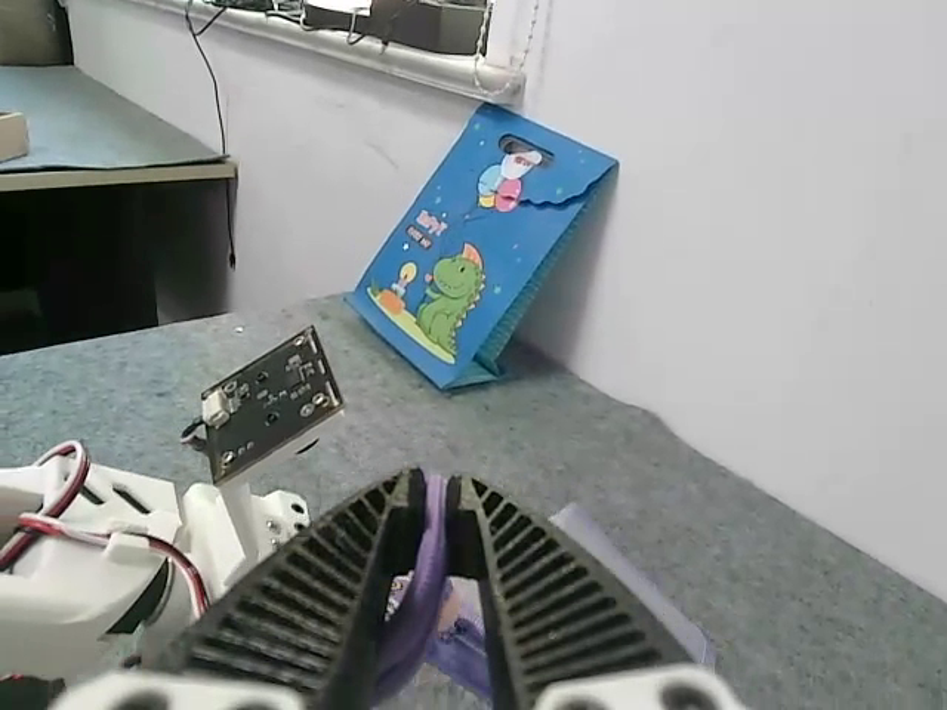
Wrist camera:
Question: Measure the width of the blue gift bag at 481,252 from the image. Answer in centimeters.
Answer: 28.9 centimeters

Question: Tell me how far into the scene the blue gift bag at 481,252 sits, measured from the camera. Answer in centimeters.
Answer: The blue gift bag at 481,252 sits about 68.6 centimeters away.

